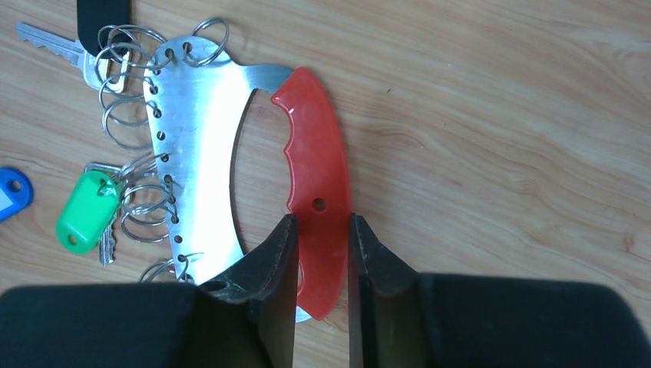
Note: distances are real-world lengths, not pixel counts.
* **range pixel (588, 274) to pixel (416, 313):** 166 mm
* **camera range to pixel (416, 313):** 38 mm
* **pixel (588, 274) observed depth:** 154 mm
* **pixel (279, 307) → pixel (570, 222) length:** 144 mm
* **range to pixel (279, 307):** 76 mm
